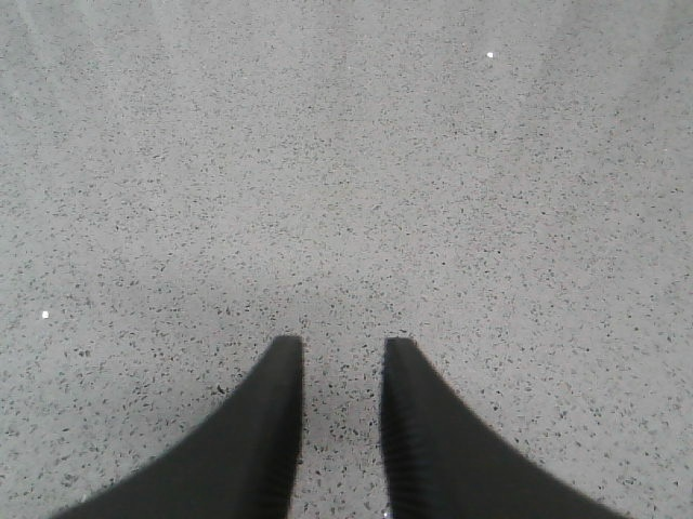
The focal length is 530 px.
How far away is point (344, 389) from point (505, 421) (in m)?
0.090

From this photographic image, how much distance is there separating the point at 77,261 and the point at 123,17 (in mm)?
282

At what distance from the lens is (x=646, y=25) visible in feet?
1.747

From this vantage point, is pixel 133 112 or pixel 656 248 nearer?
pixel 656 248

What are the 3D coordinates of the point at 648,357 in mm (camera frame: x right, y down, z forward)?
(184, 67, 324)

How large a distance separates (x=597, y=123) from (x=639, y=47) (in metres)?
0.131

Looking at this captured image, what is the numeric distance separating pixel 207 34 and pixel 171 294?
0.284 m

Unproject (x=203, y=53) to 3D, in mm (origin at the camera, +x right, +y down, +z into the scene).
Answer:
(-126, -175, 485)

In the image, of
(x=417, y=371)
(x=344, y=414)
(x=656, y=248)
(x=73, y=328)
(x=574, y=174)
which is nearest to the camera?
(x=417, y=371)

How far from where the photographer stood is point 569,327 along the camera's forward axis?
0.334 meters

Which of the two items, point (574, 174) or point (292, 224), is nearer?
point (292, 224)

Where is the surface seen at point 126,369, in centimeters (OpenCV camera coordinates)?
(-12.4, 7.0, 30.8)

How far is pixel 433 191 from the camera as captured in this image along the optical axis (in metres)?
0.397

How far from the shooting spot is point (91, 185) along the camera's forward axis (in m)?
0.389

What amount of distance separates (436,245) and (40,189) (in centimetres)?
28.4

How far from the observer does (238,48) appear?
492 mm

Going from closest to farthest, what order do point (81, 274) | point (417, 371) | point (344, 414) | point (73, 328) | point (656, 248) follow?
point (417, 371)
point (344, 414)
point (73, 328)
point (81, 274)
point (656, 248)

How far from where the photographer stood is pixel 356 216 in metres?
0.380

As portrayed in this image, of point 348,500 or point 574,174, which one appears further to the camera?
point 574,174

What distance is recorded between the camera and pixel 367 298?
340 mm

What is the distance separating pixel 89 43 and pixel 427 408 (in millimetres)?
514

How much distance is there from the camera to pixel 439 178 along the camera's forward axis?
405 millimetres

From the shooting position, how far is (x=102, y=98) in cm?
44.4
